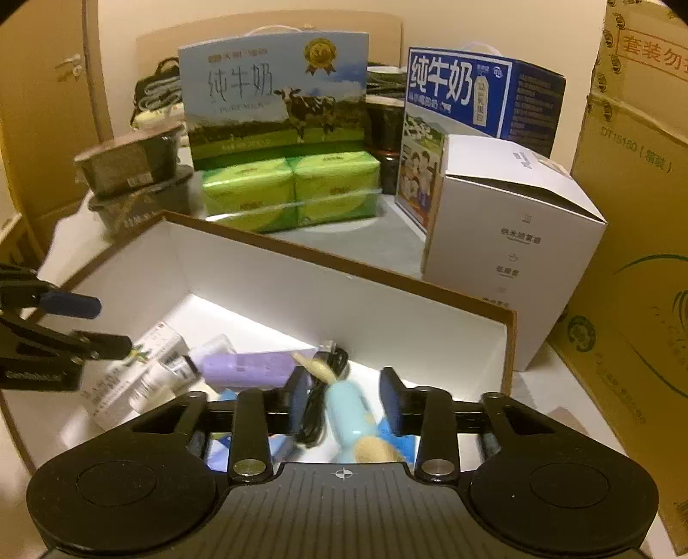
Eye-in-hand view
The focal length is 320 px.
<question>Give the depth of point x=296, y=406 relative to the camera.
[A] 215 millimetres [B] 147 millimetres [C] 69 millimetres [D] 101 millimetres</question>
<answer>D</answer>
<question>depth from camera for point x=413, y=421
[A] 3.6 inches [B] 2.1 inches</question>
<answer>A</answer>
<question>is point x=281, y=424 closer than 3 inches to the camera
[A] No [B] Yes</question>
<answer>A</answer>
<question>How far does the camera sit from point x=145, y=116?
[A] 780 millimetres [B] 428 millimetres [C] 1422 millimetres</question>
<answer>A</answer>
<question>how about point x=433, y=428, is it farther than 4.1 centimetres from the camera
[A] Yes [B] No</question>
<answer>A</answer>
